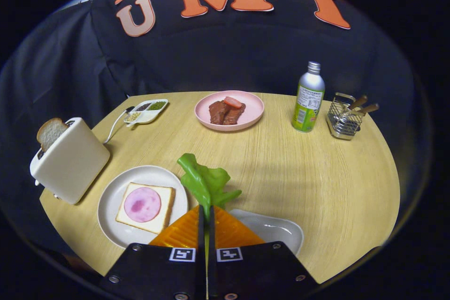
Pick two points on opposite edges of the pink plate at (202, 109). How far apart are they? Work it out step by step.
True size ≈ 20.1 cm
Opposite edges: (194, 111), (263, 111)
Size in pixels = 263 - 194 = 69 px
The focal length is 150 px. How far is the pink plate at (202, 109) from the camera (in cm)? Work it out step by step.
Distance from the camera = focal length × true size / size in pixels = 150 × 20.1 / 69 = 43.7 cm
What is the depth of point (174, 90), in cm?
79.5
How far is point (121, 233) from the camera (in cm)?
20.7
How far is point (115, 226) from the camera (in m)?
0.218
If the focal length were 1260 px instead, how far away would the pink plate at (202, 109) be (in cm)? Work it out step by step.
Distance from the camera = focal length × true size / size in pixels = 1260 × 20.1 / 69 = 367.0 cm
